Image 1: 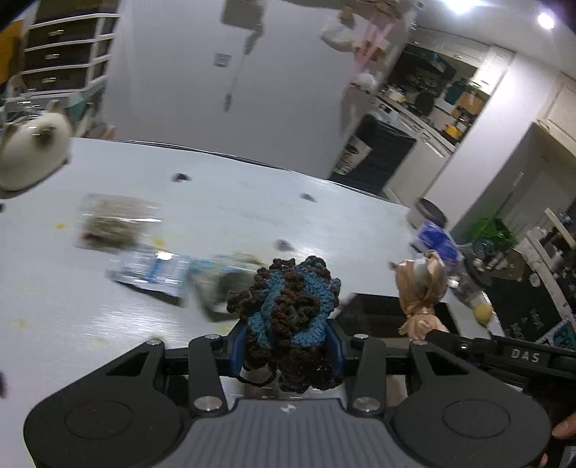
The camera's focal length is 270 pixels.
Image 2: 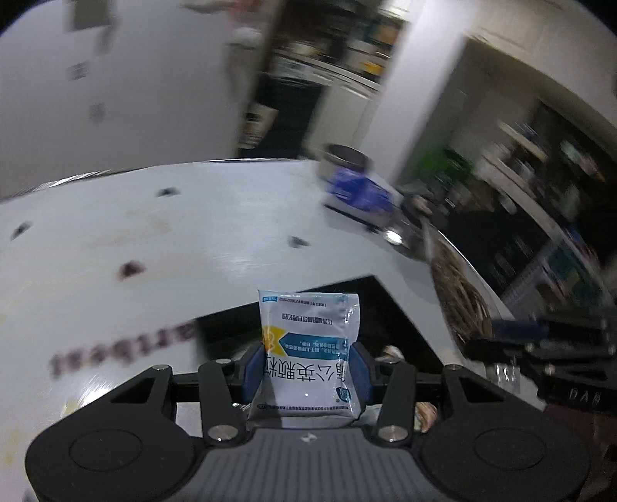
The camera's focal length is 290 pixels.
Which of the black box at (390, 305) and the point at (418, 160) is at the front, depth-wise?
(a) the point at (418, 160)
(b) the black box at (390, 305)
b
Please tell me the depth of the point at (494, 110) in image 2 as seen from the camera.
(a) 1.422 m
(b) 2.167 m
a
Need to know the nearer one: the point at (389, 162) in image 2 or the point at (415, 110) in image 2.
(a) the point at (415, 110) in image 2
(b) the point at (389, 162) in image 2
a
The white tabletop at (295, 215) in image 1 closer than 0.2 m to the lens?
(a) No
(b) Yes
a
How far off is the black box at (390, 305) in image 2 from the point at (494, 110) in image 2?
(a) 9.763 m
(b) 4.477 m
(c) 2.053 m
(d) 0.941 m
c
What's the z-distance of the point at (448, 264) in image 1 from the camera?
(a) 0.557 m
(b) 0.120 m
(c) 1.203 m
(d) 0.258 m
a
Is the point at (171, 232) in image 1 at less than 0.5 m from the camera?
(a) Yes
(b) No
a
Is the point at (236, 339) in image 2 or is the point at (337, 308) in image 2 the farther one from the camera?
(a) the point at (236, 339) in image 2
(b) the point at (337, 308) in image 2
a
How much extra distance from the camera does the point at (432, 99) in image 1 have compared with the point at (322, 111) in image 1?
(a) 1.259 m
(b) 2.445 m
a
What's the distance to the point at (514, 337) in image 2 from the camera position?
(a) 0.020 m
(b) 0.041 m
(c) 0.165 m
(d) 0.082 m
c
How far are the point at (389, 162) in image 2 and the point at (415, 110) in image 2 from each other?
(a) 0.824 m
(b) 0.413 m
b
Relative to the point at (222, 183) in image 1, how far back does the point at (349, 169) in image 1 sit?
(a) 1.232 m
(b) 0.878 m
b
